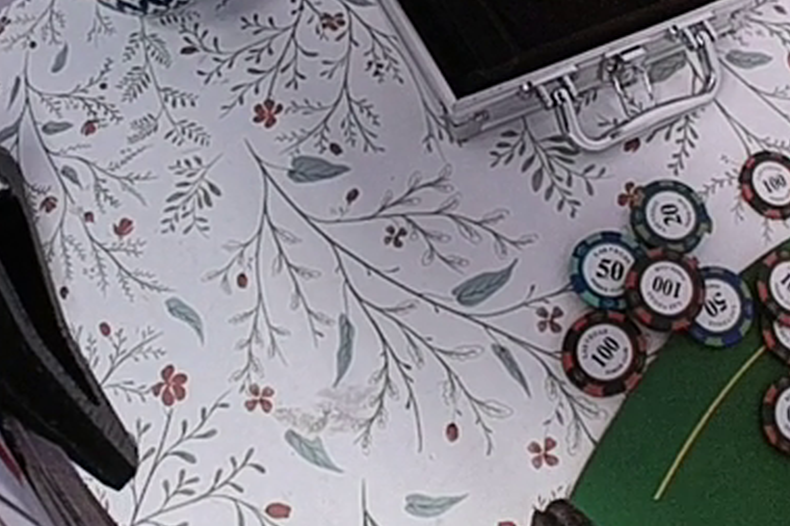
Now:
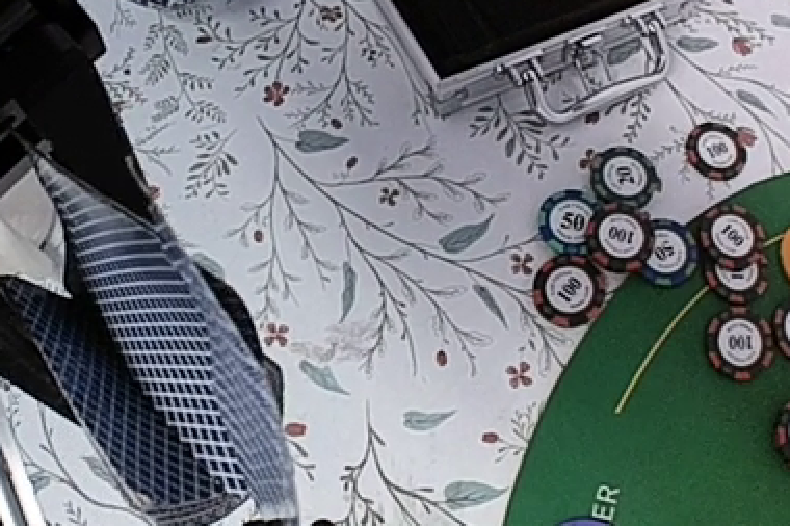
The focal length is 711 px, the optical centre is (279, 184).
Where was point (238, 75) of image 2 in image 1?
[225, 92]
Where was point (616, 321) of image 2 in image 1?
[658, 389]
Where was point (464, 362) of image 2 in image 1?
[479, 437]
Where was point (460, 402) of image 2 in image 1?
[472, 484]
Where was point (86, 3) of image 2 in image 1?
[64, 8]
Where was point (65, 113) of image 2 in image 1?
out of view
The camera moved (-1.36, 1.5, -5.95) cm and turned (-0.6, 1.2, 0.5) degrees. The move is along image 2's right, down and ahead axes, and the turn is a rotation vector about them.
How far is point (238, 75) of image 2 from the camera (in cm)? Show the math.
Match in image 1: (225, 92)
Lens distortion: small
Without the rotation = (225, 92) rotated by (0.6, -1.2, -0.5) degrees = (209, 85)
Shift in x = 209 − 238 = -29 px
Pixels from centre = 209 − 279 = -70 px
Depth = (focal length × move right − pixels from centre × move ahead) / shift = (711 × (-1.36) − (-70) × (-5.95)) / (-29) = (-966.96 − 416.5) / (-29) = -1383.46 / (-29) = 47.7 cm
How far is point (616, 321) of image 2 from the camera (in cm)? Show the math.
Match in image 1: (658, 389)
Lens distortion: too large to triangulate
Depth by eye ≈ 33.9 cm
